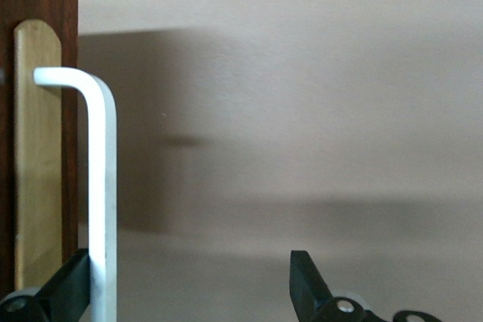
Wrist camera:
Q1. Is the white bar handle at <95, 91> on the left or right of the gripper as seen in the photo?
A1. Left.

